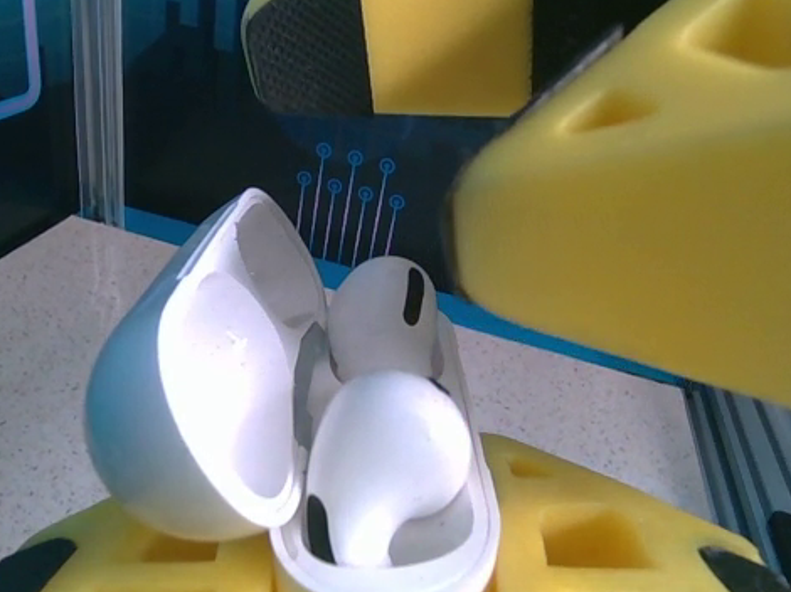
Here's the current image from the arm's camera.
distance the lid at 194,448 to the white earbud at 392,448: 2 cm
